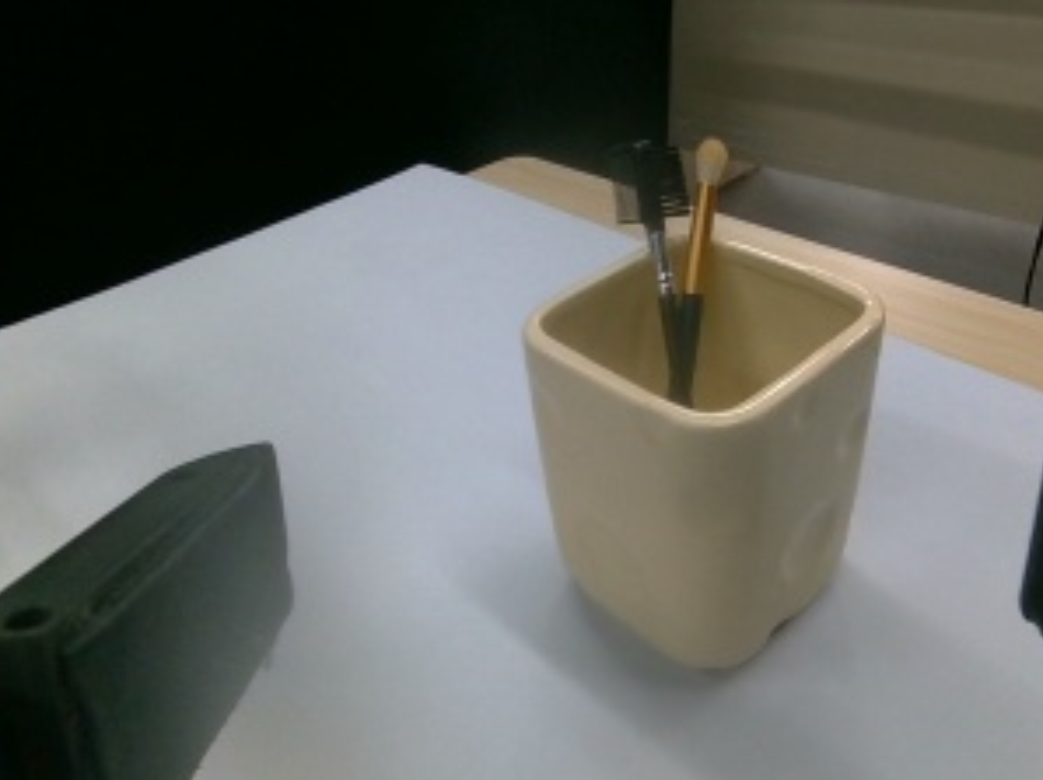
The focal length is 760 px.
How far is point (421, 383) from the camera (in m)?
0.396
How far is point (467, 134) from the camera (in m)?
1.059
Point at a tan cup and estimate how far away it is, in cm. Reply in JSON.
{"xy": [701, 494], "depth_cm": 19.1}
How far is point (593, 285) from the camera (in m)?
0.233
